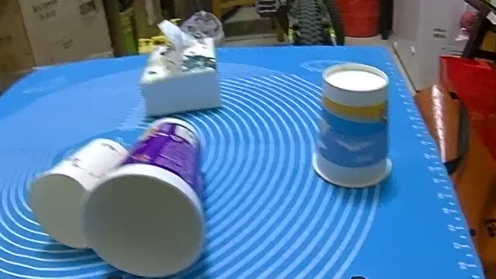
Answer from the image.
Is the white paper cup seen at (351, 150) too wide to fit in a gripper that opens to 10 cm? Return JSON.
=> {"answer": false}
Keeping the white paper cup seen at (351, 150) where it is, which way must the purple-printed cup seen at (144, 218) be moved to reach it, right or left? Return JSON.
=> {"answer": "right"}
which direction in depth does the purple-printed cup seen at (144, 218) travel to get to the tissue box seen at (173, 88): farther from the camera or closer to it? Return JSON.
=> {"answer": "farther"}
In this image, would the tissue box seen at (173, 88) be right or left of the white paper cup seen at (351, 150)? Return JSON.
=> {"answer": "left"}
To land on the white paper cup seen at (351, 150), should the tissue box seen at (173, 88) move up or down on screen? Return JSON.
=> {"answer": "down"}
Ignoring left and right, is the tissue box seen at (173, 88) up or down from the purple-printed cup seen at (144, 218) in the picture? Return JSON.
=> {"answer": "up"}
